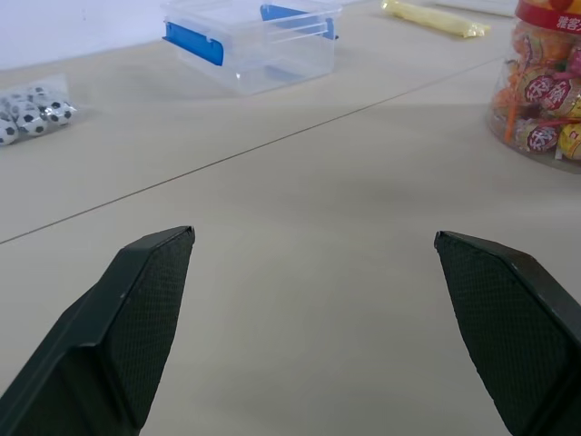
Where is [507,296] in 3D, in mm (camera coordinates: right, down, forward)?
(43, 15, 70)

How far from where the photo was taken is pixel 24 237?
0.220 metres

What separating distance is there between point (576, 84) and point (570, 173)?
2.53 inches

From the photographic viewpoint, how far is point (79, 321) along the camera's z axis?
0.192 ft

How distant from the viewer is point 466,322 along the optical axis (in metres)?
0.086

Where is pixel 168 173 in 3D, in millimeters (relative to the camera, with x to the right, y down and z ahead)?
(-93, -36, 271)

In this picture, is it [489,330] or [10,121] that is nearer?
[489,330]

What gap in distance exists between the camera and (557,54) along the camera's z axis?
23.8 centimetres

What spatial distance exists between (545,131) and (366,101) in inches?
6.37

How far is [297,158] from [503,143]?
173mm

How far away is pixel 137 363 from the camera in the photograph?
66mm

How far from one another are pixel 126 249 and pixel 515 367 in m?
0.081

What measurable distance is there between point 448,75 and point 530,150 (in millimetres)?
174

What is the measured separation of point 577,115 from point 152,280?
0.294 m

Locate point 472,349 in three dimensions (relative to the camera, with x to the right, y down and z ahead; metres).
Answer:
(0.043, 0.030, 0.083)

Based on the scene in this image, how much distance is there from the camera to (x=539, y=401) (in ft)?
0.202

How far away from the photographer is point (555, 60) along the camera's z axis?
0.240 m

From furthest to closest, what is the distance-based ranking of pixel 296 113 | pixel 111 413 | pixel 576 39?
pixel 296 113, pixel 576 39, pixel 111 413

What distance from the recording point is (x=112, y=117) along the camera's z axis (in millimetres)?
348

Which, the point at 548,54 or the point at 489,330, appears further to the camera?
the point at 548,54

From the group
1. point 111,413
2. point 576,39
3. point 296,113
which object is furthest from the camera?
point 296,113

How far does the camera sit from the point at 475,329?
82mm

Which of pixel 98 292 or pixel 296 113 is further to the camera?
pixel 296 113
